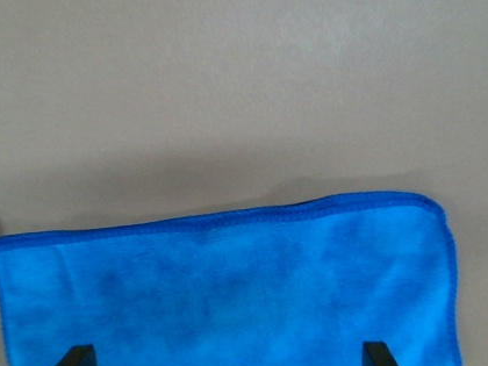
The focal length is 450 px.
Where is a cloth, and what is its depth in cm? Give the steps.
Pixel: (231, 318)
Edges: (2, 330), (454, 300)
Span in the image = √((454 - 2)² + (330 - 300)²) = 453 px
Real span ≈ 27.6 cm
Distance from the camera = focal length × real span / span in the image = 450 × 27.6 / 453 = 27.4 cm
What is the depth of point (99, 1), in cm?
24.3
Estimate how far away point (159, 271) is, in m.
0.27
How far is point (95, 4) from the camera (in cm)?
24.4
